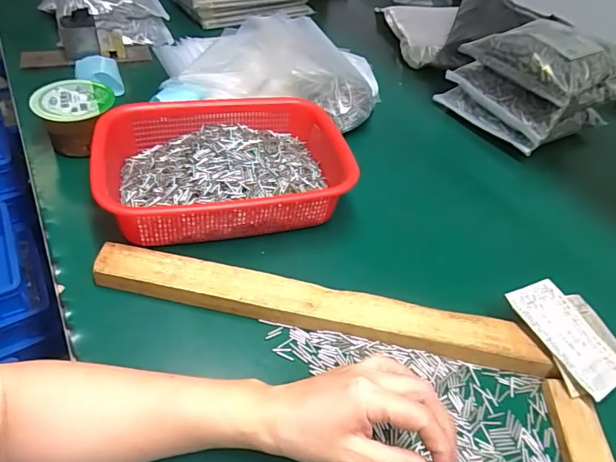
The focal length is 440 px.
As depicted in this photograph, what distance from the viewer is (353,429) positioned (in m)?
0.287

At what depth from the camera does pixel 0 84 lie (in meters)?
1.802

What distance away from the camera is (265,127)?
61.1cm

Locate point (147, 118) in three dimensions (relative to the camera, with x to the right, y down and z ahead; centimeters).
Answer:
(-20.7, -14.5, 55.5)

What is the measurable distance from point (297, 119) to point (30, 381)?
436 mm

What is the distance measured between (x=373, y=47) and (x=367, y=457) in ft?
3.043

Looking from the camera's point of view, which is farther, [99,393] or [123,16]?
[123,16]

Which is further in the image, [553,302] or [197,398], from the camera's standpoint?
[553,302]

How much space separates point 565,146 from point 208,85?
588 mm

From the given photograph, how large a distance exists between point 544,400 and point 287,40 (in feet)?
1.688

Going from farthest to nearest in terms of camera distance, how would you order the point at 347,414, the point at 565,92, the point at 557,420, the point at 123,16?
the point at 123,16
the point at 565,92
the point at 557,420
the point at 347,414

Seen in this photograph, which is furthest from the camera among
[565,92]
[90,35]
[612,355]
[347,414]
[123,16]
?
[123,16]

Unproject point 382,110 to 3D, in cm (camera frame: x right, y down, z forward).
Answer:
(12.4, -20.4, 75.3)

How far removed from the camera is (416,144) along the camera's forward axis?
695 mm

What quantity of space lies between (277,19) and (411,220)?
1.048ft

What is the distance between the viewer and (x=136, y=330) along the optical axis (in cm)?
42.3

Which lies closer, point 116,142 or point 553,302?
point 553,302

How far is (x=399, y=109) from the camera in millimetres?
773

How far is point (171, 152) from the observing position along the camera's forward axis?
0.559 meters

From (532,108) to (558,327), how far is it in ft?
1.157

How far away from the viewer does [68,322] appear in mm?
402

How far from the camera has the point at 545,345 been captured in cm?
42.1

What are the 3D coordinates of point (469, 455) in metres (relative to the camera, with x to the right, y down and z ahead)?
(0.129, 0.179, 0.371)
